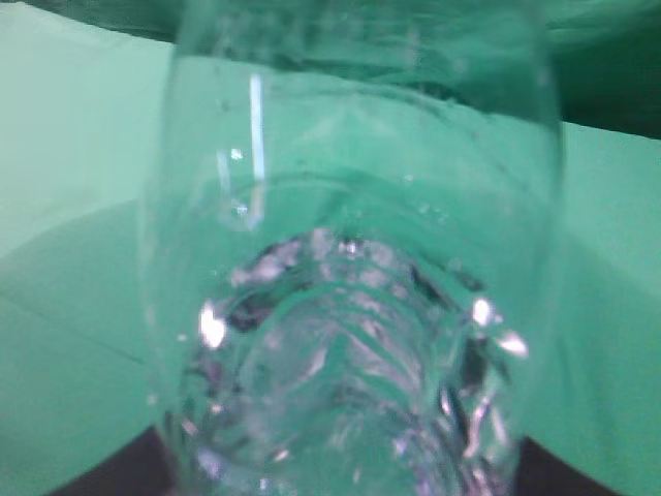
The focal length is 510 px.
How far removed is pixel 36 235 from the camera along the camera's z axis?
307 millimetres

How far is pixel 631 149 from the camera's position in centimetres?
37.8

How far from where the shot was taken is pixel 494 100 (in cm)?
42.8

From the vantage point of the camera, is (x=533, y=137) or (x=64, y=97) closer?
(x=533, y=137)

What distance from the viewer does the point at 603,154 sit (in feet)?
1.224

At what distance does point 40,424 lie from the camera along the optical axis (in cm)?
20.6

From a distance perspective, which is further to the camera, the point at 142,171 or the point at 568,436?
the point at 142,171

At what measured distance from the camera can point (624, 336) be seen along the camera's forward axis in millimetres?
236

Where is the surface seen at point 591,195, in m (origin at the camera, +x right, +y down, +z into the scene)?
(0.167, -0.023, 0.330)

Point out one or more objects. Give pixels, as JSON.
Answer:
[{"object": "bottle", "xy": [351, 257]}]

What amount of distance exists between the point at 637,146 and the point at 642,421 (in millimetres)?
251

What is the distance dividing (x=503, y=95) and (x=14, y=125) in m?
0.407

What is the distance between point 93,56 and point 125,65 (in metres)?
0.050

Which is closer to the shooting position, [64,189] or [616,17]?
[64,189]

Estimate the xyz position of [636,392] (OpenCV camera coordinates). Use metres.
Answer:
(0.127, 0.067, 0.212)

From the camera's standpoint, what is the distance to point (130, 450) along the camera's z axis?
0.246 ft

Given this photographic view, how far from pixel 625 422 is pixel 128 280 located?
0.241 metres

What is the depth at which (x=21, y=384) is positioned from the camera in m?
0.221
